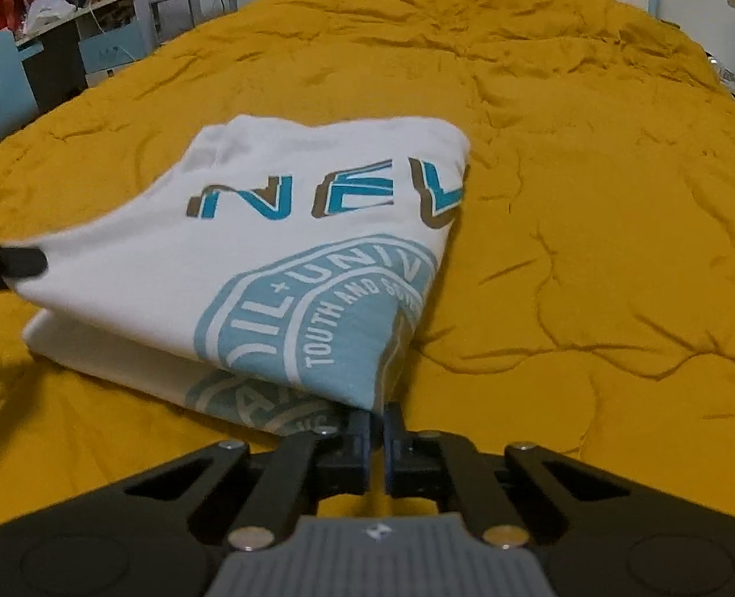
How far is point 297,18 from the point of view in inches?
36.76

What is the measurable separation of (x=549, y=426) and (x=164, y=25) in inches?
81.21

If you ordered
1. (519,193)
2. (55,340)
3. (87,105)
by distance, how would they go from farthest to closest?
(87,105)
(519,193)
(55,340)

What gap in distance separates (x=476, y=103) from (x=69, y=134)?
62.6 centimetres

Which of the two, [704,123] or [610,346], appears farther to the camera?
[704,123]

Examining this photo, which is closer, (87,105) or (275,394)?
(275,394)

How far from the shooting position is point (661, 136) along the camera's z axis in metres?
0.452

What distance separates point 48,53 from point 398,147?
2.312m

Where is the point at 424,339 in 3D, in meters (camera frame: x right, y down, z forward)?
(0.032, 0.023, 0.243)

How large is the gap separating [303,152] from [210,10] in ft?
5.930

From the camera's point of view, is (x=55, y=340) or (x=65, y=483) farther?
(x=55, y=340)

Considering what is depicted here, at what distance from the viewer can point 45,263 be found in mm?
190

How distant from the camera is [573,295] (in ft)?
0.847

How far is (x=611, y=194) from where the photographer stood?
34.4cm

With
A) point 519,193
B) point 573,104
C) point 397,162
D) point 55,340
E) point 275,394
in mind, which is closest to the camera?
point 275,394

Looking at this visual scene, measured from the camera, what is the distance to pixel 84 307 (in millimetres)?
164

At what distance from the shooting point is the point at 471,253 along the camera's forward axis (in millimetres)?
294

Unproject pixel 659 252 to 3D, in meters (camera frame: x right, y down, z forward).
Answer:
(0.231, -0.038, 0.285)

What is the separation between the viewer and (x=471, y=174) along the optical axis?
1.232ft

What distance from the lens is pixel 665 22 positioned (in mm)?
1197

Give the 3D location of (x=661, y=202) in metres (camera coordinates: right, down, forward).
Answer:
(0.278, -0.094, 0.335)

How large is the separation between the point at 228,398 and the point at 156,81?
784mm

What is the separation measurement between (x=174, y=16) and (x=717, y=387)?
2164mm
